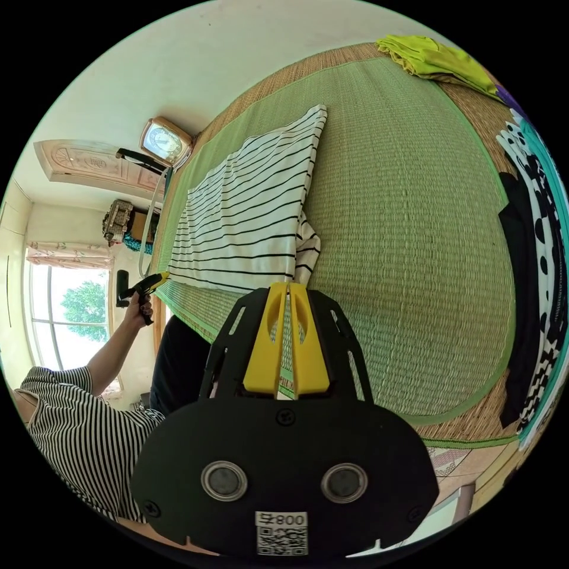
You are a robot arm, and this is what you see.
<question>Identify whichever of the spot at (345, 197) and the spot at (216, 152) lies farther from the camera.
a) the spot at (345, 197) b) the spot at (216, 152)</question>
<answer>b)</answer>
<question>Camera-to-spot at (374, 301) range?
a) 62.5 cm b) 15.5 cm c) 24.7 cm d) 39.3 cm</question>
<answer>b)</answer>
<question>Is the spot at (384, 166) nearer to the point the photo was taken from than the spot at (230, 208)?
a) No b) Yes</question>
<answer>b)</answer>
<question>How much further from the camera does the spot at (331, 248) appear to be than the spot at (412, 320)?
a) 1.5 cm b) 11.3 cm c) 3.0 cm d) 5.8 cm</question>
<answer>d)</answer>
